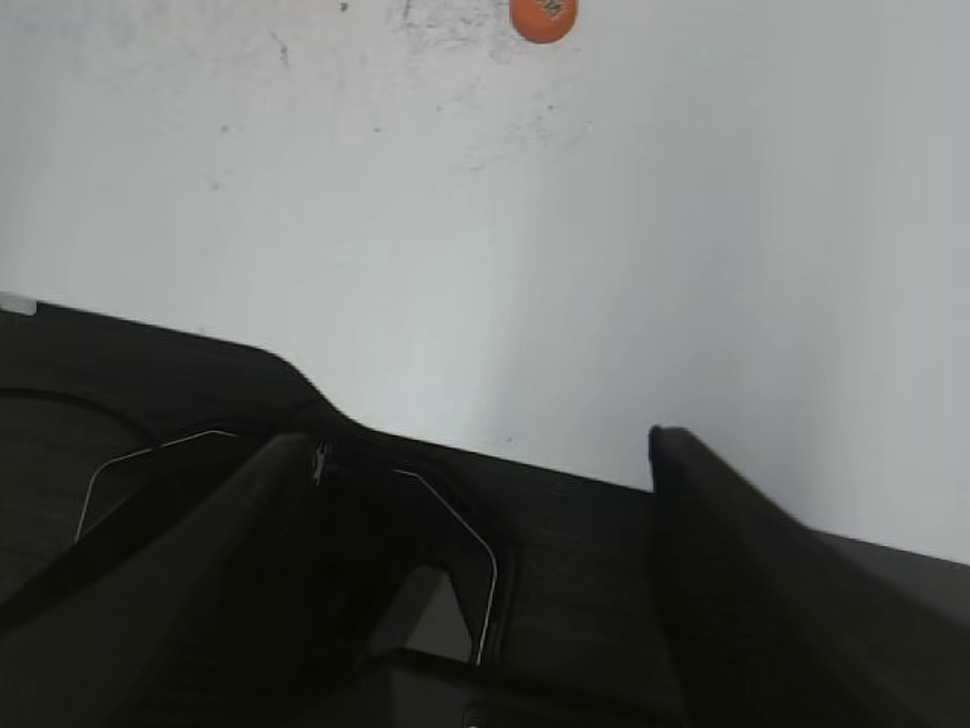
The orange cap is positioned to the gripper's right.
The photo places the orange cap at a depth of 0.315 m.
